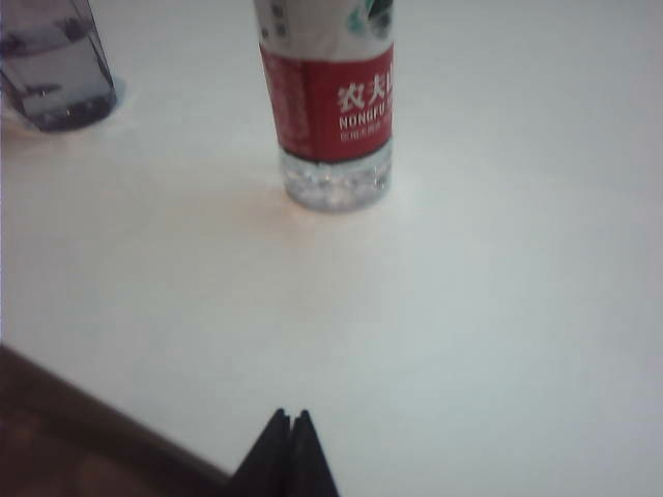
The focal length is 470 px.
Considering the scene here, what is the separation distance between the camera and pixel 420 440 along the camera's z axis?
0.558ft

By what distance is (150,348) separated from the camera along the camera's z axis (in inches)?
8.10

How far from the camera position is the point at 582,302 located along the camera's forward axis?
0.678 feet

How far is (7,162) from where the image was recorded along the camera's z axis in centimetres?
32.0

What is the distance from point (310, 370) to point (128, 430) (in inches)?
2.85

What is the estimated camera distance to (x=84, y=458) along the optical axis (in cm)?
17.4

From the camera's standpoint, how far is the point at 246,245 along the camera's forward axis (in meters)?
0.246

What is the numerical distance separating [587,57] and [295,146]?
0.271 m

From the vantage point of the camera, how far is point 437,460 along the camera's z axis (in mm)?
165

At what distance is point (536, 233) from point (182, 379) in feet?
0.591

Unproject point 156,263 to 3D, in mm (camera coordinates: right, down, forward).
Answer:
(-93, 8, 242)

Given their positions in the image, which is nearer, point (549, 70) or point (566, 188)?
point (566, 188)

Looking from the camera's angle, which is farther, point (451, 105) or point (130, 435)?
point (451, 105)

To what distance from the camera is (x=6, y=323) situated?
222 mm

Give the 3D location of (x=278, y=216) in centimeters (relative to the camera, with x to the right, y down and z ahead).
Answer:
(-3.3, -1.7, 26.1)

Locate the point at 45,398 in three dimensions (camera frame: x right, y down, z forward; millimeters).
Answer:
(-119, 62, 193)

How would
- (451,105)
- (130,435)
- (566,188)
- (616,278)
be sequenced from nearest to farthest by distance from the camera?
(130,435)
(616,278)
(566,188)
(451,105)

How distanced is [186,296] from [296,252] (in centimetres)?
5.7

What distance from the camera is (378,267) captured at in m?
0.229

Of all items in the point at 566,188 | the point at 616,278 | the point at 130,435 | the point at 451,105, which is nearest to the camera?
the point at 130,435

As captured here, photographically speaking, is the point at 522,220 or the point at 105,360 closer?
the point at 105,360

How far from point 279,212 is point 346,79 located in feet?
0.299

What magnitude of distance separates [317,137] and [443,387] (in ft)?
0.401
